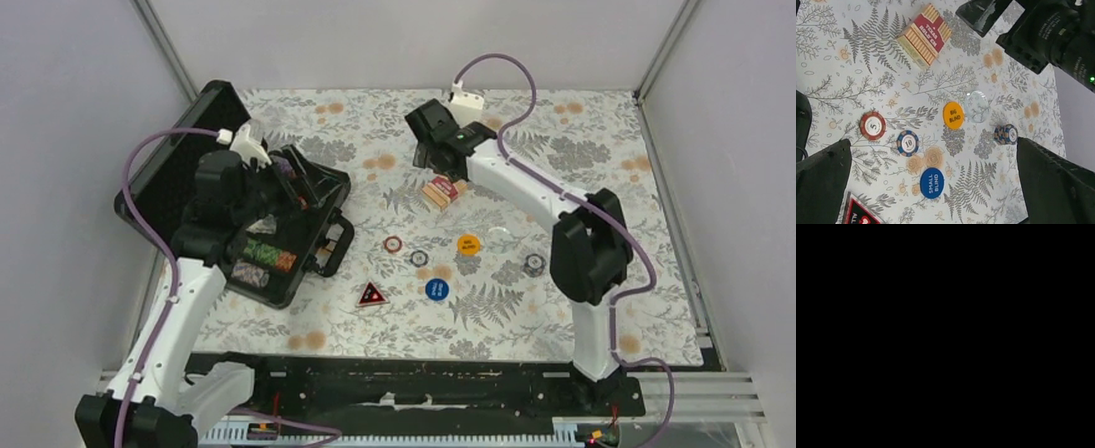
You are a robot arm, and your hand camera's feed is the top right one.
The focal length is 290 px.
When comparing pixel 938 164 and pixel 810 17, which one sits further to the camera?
pixel 938 164

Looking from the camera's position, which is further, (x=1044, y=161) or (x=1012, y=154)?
(x=1012, y=154)

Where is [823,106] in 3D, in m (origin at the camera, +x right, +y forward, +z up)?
(-0.151, 0.351, 0.006)

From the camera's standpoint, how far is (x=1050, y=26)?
29.2 centimetres

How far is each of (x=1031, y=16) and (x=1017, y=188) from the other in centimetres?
43.0

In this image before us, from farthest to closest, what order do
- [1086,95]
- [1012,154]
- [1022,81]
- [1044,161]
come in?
1. [1086,95]
2. [1022,81]
3. [1012,154]
4. [1044,161]

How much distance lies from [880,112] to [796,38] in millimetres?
143

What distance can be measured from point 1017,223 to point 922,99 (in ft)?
1.181

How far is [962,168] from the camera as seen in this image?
1.692 feet

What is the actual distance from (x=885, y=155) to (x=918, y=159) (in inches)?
2.41

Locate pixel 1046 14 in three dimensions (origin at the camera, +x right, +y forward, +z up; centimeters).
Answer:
(10.4, 29.7, 10.2)

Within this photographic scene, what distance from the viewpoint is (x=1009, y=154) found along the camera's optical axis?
0.624 m

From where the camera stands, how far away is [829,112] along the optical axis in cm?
35.5

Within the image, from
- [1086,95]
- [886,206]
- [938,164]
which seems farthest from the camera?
[1086,95]

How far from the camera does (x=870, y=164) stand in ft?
1.276

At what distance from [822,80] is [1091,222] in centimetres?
34.3

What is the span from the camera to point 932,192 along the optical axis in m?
0.456

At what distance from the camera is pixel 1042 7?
30.0cm

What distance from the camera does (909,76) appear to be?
45.2 cm

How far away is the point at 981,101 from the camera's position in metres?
0.563

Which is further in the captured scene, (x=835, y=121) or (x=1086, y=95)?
(x=1086, y=95)

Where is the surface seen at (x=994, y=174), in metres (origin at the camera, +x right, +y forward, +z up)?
(0.097, 0.578, -0.126)

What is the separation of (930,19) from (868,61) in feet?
0.443
